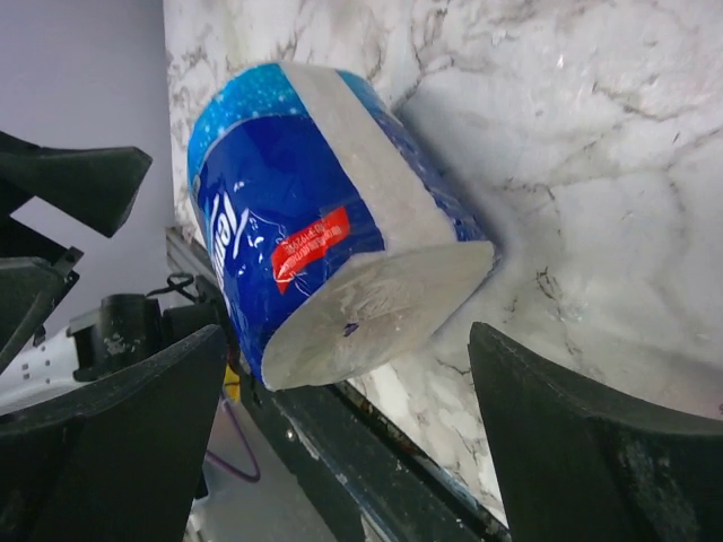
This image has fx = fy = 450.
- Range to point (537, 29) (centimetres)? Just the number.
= 16.6
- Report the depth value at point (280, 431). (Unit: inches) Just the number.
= 16.9
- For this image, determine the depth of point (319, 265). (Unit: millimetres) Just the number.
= 141
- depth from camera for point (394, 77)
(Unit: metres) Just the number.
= 0.234
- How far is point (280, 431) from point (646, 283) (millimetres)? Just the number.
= 365
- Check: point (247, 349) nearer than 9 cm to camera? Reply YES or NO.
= NO
